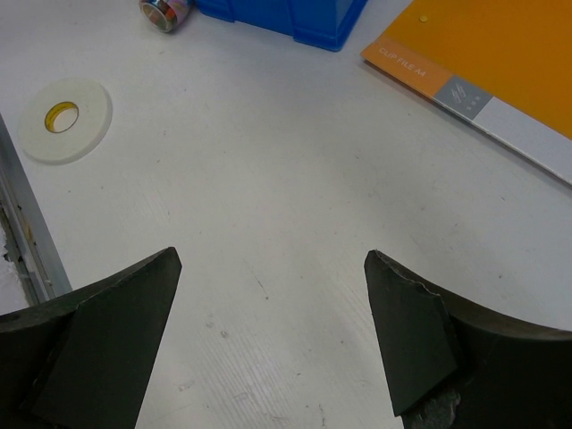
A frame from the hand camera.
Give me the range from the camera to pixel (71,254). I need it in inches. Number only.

13.7

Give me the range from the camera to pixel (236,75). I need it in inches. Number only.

15.2

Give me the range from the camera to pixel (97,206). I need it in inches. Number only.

14.1

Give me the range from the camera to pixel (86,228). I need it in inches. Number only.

13.9

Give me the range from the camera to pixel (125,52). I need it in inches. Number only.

16.6

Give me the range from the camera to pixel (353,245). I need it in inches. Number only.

12.1

